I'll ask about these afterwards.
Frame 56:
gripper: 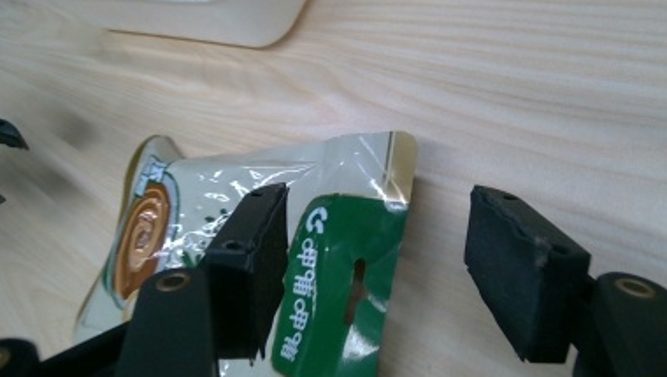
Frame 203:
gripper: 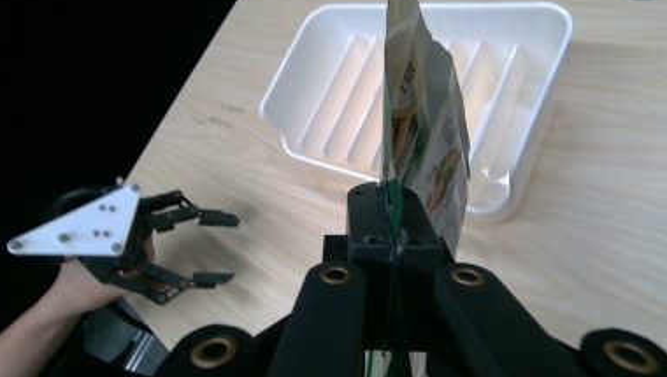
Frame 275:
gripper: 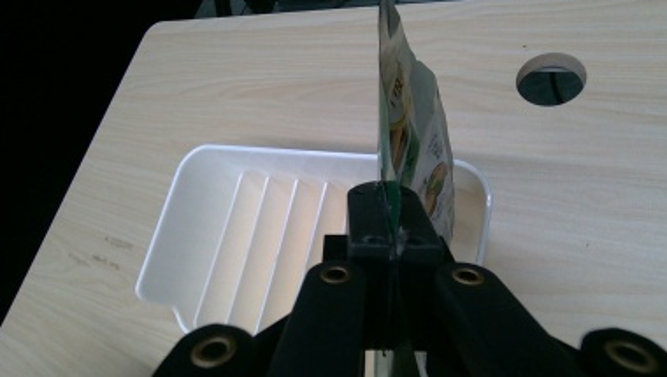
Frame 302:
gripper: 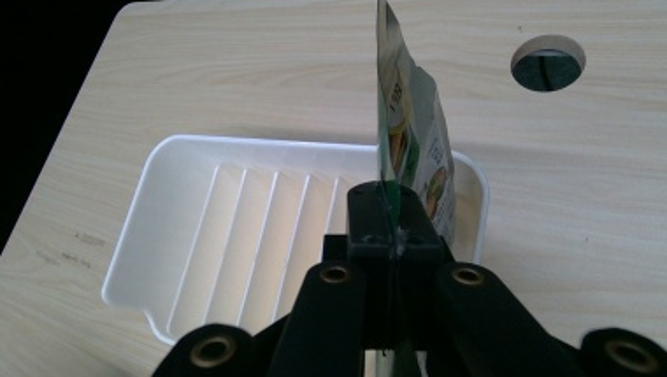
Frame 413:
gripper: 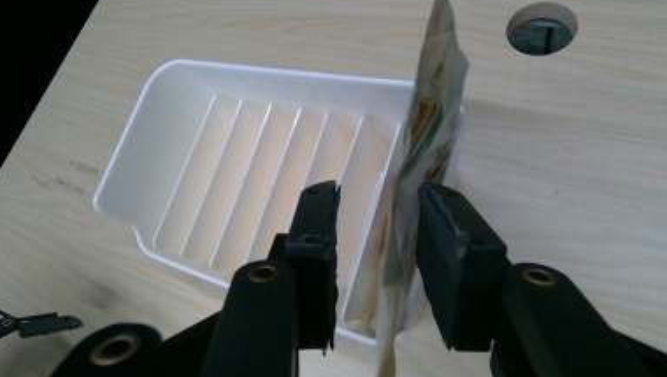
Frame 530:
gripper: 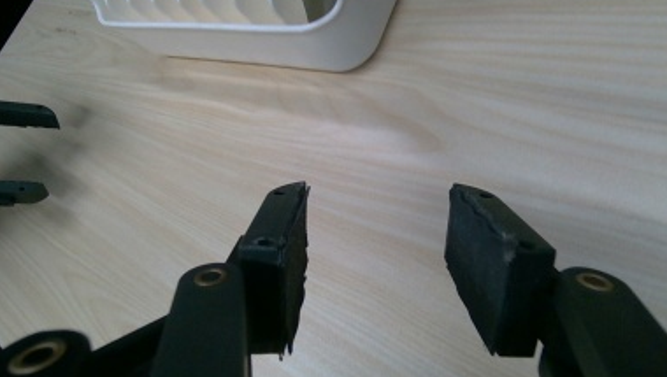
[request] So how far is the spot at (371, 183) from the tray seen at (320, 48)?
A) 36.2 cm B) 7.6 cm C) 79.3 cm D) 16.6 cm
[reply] B
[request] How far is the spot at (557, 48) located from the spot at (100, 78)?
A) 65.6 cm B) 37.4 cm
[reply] B
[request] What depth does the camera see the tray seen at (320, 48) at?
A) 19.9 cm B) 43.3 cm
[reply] A
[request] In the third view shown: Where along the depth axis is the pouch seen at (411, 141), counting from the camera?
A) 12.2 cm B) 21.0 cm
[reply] A
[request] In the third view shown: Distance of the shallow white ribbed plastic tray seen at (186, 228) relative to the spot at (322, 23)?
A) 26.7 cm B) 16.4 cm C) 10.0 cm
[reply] A
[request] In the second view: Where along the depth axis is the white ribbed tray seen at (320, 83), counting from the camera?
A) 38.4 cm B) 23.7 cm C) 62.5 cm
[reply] A
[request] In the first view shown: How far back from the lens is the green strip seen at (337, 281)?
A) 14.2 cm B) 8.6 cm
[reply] A
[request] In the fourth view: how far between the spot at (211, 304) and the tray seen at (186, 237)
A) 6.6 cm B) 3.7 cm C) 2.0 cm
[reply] A
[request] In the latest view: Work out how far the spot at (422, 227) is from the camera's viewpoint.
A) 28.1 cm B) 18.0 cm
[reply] B
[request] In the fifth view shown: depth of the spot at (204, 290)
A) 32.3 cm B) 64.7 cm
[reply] A
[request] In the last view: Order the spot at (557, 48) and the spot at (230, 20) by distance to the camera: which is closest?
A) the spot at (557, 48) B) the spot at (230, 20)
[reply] A
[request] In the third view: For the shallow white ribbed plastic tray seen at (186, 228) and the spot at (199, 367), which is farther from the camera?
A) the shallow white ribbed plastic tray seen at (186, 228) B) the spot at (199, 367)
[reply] A
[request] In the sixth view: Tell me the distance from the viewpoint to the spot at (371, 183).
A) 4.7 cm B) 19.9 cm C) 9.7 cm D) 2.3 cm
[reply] B
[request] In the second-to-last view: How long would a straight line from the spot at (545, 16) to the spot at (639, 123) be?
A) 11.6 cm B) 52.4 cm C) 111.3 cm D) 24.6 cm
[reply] A
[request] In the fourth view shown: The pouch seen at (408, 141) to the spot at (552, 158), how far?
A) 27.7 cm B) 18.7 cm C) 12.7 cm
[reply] B
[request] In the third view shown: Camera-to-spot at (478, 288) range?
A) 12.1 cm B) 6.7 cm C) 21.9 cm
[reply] B
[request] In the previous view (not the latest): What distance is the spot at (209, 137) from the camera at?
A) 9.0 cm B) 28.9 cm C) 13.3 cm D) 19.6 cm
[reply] B
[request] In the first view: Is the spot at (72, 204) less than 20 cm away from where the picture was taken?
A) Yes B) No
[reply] B
